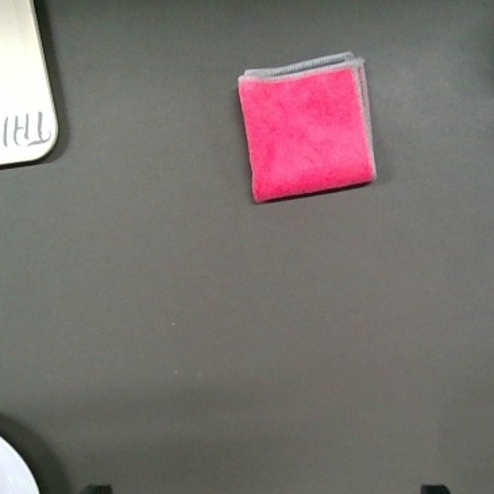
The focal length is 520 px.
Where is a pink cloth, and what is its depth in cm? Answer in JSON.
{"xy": [304, 108], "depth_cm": 49.6}
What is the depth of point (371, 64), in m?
0.50
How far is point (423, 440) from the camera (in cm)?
56.8
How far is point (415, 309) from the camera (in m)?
0.54
